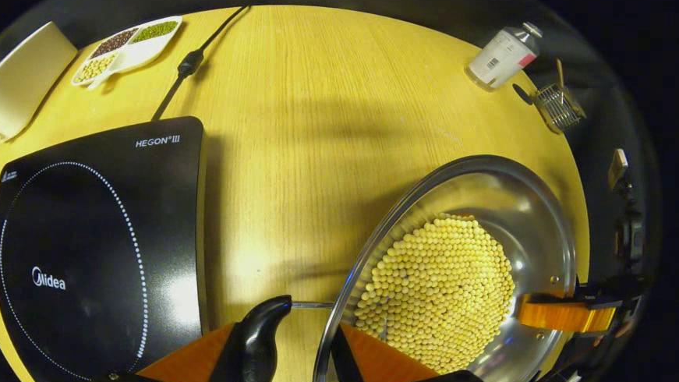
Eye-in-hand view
The distance from the camera to the induction cooktop at (x=94, y=258) is 4 in.
The front-to-back separation from the steel pot at (x=452, y=281) back to the point at (x=369, y=100) is 2 in.
The distance from the camera to the point at (x=344, y=165) exceeds that to the point at (x=130, y=341) by 5 in.
From the lens, the point at (x=341, y=51) is about 10 in away.
The Euclidean distance from the induction cooktop at (x=94, y=258) to the point at (x=341, y=51) measures 13 in.
As the crow flies, the point at (x=130, y=341) to the steel pot at (x=452, y=281) is 10 in.
The photo places the point at (x=103, y=129) at a depth of 6 in.
